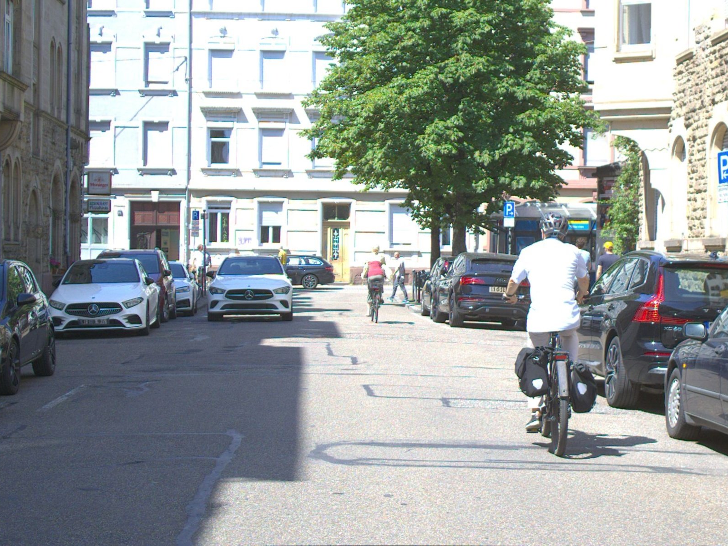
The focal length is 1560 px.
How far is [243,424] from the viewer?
13.6m

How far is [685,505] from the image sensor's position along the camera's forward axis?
378 inches

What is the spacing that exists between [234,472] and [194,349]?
1346cm

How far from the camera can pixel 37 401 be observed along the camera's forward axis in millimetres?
16010

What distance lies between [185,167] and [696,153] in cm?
4241

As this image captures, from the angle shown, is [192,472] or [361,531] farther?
[192,472]

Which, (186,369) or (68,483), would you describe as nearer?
(68,483)

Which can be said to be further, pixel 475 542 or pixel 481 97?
pixel 481 97

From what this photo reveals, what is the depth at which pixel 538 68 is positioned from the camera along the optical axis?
44294 millimetres

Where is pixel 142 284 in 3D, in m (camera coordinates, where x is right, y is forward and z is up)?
(-4.06, 28.61, -0.21)

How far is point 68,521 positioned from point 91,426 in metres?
4.96

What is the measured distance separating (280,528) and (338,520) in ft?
1.53

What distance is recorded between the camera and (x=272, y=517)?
28.9 ft

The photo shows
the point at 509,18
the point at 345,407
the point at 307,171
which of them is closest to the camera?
the point at 345,407

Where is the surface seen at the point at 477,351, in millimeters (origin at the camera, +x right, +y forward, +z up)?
(1751, 24060, -1212)

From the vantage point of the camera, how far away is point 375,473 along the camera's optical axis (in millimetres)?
10629

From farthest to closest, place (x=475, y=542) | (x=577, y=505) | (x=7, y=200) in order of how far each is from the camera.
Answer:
(x=7, y=200), (x=577, y=505), (x=475, y=542)

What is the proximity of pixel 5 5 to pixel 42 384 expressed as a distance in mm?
18292

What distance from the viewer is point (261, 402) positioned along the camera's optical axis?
50.4 ft

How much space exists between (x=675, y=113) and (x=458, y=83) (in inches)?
488

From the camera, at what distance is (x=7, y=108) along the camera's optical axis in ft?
114

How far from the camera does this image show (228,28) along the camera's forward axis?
234 ft

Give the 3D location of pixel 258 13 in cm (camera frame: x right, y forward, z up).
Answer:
(-484, 7136, 1178)
